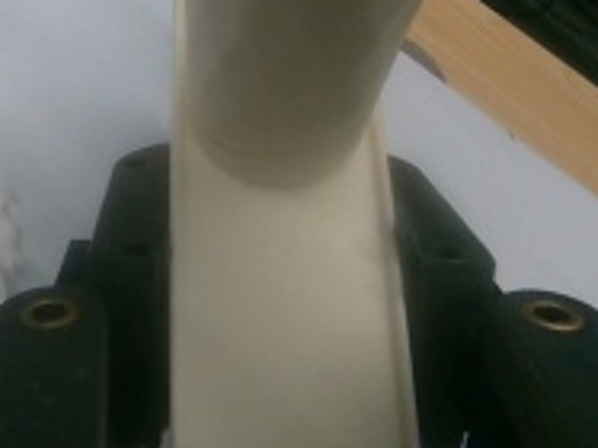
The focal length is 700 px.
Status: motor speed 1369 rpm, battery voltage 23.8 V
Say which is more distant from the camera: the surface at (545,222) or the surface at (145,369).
the surface at (545,222)
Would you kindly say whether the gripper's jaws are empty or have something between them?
Something is between them
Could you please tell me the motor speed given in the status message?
1369 rpm
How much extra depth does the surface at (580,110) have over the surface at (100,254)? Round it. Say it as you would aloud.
twenty-five centimetres
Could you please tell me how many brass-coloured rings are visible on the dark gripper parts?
Two
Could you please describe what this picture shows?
A cream-coloured object with a flat section and a rounded, cylinder-like part sits between two dark gripper parts, with a pale surface and a strip of light wood behind.
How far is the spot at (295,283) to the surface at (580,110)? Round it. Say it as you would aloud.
twenty-eight centimetres
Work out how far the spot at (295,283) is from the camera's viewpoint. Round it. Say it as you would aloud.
eight centimetres
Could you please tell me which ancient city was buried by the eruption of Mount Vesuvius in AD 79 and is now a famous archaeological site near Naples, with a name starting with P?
Pompeii
